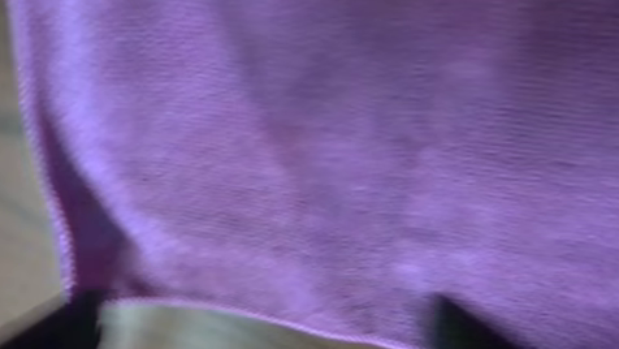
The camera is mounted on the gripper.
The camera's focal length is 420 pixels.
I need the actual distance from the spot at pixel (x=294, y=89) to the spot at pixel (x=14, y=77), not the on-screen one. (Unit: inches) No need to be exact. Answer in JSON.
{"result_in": 4}
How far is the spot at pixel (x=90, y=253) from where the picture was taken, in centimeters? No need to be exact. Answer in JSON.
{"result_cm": 18}
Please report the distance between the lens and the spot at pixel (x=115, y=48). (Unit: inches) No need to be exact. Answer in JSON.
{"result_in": 5}
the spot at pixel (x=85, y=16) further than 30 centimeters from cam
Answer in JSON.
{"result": false}
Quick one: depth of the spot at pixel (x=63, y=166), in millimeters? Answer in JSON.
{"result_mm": 159}
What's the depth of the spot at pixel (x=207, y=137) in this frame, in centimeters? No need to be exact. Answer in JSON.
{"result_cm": 15}
